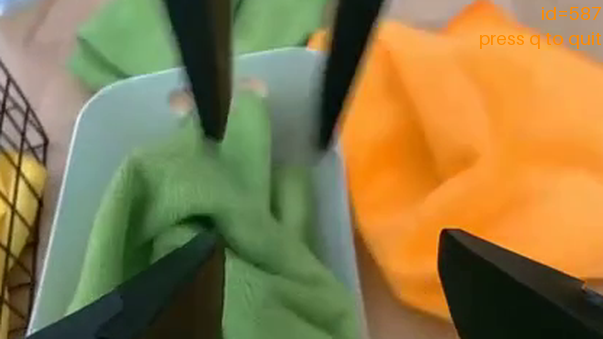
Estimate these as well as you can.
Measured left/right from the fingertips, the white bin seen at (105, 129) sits 11.4cm to the left.
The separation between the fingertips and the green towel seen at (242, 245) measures 8.1cm.
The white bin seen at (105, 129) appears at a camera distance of 26.2cm.
